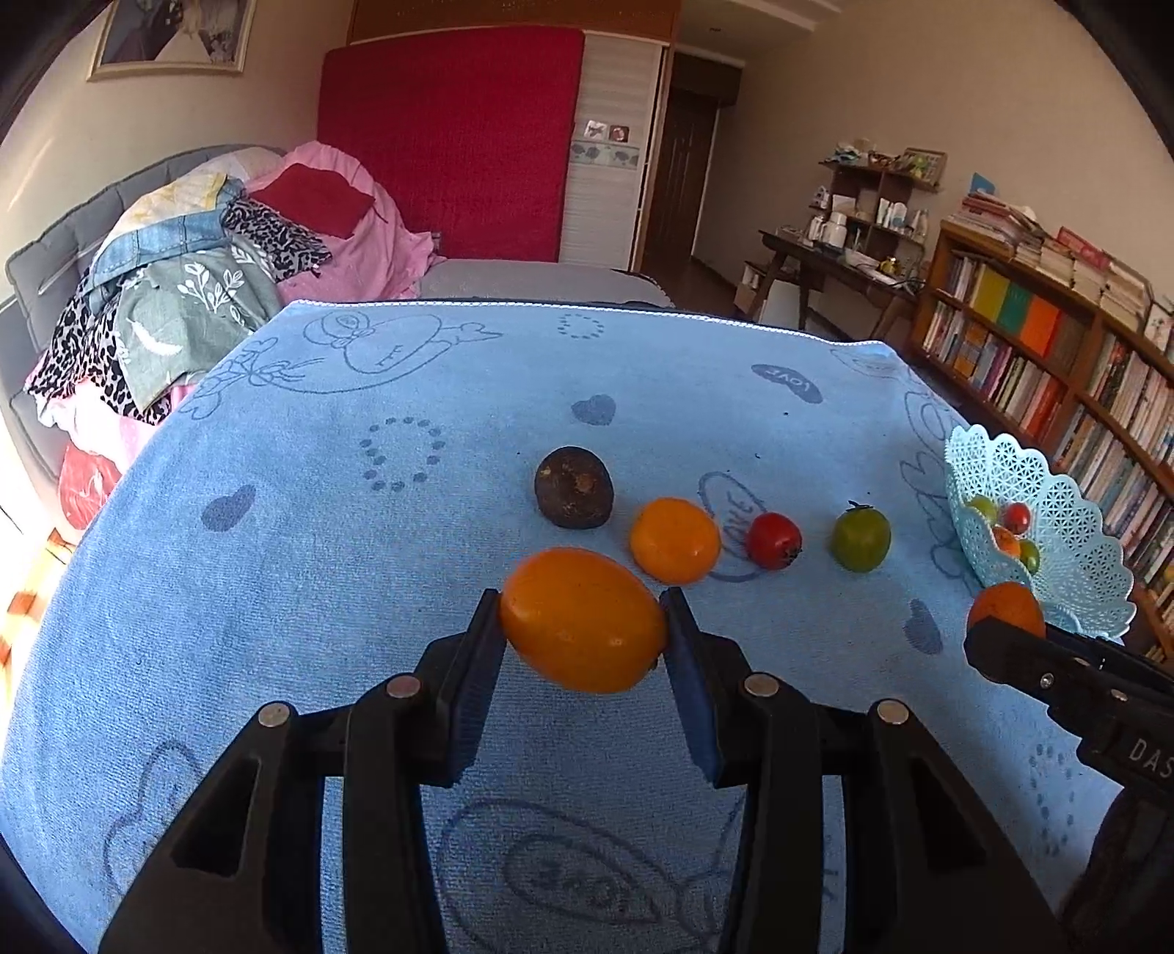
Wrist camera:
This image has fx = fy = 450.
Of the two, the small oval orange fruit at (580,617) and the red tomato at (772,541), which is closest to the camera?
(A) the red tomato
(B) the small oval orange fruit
B

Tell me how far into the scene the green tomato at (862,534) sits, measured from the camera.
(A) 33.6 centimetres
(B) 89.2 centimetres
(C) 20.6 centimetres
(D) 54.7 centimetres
C

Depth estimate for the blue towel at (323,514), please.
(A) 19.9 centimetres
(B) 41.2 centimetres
A

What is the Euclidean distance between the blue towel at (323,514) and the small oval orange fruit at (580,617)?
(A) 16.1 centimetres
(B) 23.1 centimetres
A

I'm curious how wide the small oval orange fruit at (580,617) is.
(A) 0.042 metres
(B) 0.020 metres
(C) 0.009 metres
A

